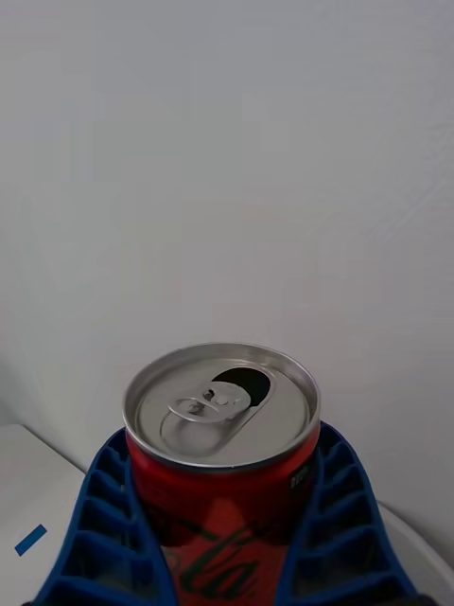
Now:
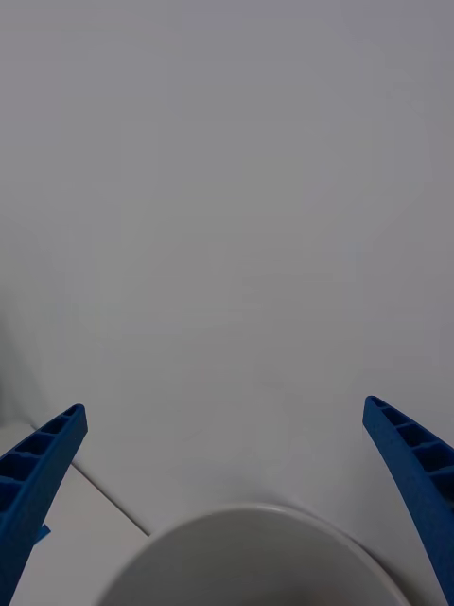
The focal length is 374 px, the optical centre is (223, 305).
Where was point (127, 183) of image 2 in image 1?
[52, 106]
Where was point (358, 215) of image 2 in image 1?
[326, 58]
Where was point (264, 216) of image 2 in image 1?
[209, 99]
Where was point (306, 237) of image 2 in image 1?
[264, 112]
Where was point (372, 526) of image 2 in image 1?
[389, 477]
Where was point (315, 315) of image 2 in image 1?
[289, 218]
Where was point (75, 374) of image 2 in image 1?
[48, 358]
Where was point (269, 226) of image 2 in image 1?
[217, 111]
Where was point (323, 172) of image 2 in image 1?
[273, 8]
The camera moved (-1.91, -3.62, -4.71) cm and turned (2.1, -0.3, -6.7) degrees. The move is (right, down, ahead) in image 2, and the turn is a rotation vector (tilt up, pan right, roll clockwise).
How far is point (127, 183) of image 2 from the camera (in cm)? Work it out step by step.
Same point in image 1: (52, 106)
Lens distortion: small
Without the rotation = (52, 106) rotated by (-2.1, 0.3, 6.7) degrees = (81, 106)
Disparity in y = 106 − 183 = -77 px
Pixels from centre = 106 − 305 = -199 px
Depth = (focal length × move down − pixels from centre × move ahead) ÷ disparity = (374 × (-3.62) − (-199) × (-4.71)) ÷ (-77) = (-1353.88 − 937.29) ÷ (-77) = -2291.17 ÷ (-77) = 29.8 cm
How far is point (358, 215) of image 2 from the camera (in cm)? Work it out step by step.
Same point in image 1: (326, 58)
Lens distortion: too large to triangulate
Depth by eye ≈ 18.6 cm
